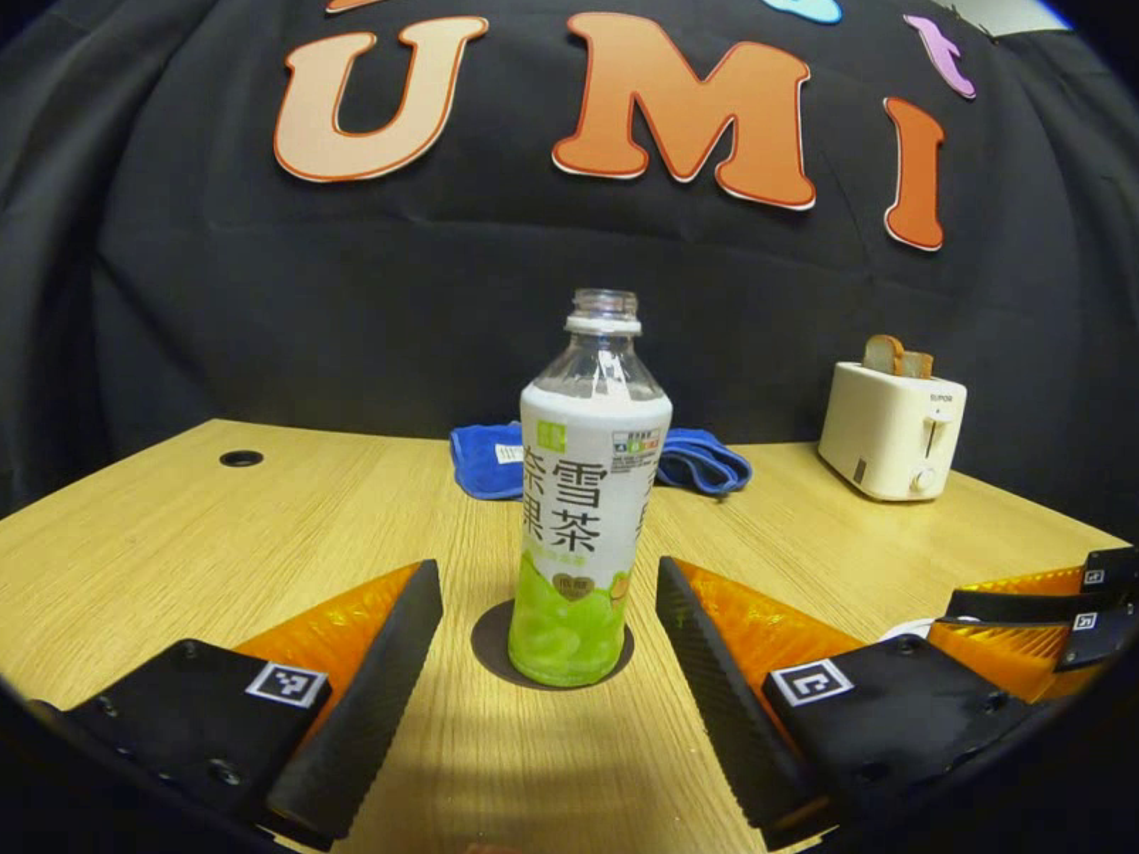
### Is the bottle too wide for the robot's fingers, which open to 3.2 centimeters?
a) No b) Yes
b

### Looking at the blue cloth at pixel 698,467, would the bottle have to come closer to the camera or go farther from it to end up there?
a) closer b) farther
b

